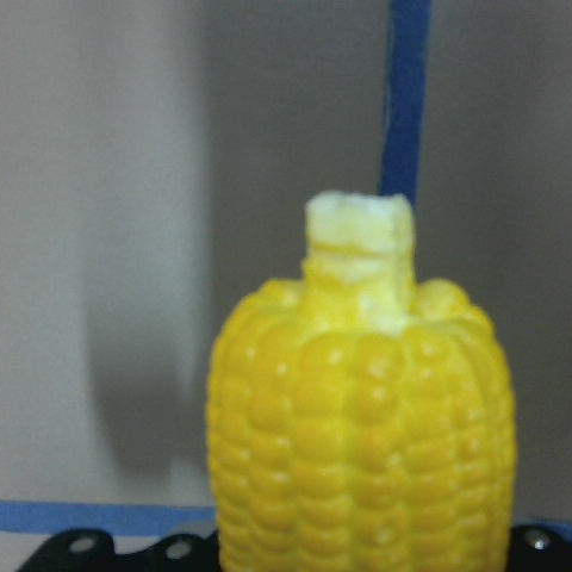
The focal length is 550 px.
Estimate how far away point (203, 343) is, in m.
0.150
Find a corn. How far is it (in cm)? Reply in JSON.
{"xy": [359, 441], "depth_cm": 9.0}
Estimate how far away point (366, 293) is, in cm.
9.7
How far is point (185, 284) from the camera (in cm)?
14.7
